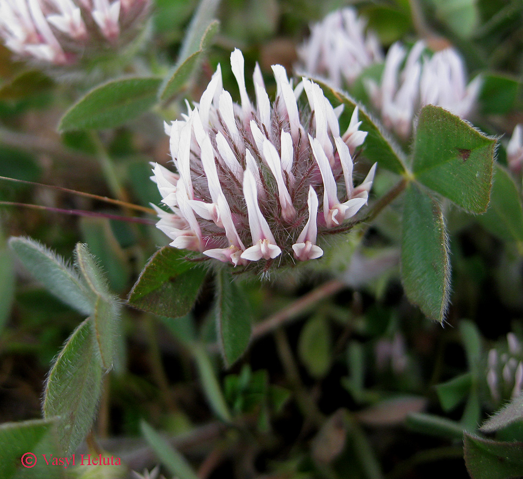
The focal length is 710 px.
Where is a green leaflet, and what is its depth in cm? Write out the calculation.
Position in the image: (424, 254)
Edge pixels: (415, 184), (432, 319)
Size in the image = sqrt((432 - 415)^2 + (319 - 184)^2) = 136 px
True size ≈ 1.4 cm
Distance from the camera = focal length * true size / size in the image = 710 * 1.4 / 136 = 7.3 cm
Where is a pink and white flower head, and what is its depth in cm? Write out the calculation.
Position in the image: (260, 172)
Edge pixels: (159, 214), (365, 132)
Size in the image = sqrt((365 - 159)^2 + (214 - 132)^2) = 222 px
True size ≈ 2.2 cm
Distance from the camera = focal length * true size / size in the image = 710 * 2.2 / 222 = 7.0 cm
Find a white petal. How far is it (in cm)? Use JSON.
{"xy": [325, 176], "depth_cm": 6.8}
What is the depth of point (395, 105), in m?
0.10
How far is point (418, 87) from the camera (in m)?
0.10
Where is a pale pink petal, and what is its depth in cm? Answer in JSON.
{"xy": [240, 80], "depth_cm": 7.3}
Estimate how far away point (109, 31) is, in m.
0.09
